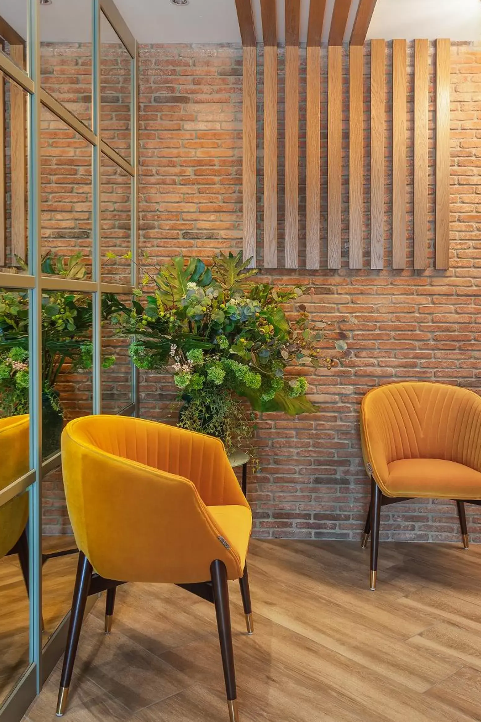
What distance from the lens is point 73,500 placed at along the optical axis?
2.18 metres

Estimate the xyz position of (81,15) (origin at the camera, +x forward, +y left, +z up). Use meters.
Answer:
(2.58, 0.65, 1.41)

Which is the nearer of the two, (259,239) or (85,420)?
(85,420)

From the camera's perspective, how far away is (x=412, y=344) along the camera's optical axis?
12.4ft

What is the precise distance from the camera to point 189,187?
149 inches

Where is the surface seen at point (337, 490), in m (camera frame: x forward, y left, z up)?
(3.85, -0.58, -0.77)

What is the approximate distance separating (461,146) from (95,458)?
2832mm

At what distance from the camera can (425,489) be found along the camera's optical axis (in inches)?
122

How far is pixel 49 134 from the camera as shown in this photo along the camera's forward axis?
2.28 metres

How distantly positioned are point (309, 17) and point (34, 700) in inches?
130

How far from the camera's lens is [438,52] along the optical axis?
3601mm

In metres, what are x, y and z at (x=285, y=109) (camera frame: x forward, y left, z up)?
(3.67, -0.26, 1.47)

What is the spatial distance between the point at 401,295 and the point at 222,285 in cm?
109

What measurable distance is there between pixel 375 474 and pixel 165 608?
117cm

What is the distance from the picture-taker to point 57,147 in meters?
2.38

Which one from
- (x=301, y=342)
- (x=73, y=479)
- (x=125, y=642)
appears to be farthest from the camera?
(x=301, y=342)

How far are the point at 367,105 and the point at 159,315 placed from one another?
1.83m

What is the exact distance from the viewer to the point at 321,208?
147 inches

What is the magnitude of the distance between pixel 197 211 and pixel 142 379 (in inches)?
41.5

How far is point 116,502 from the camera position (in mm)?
2088

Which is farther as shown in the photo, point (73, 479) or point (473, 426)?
point (473, 426)

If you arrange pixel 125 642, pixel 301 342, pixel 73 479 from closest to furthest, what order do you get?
pixel 73 479 < pixel 125 642 < pixel 301 342

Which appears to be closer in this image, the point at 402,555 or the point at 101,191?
the point at 101,191
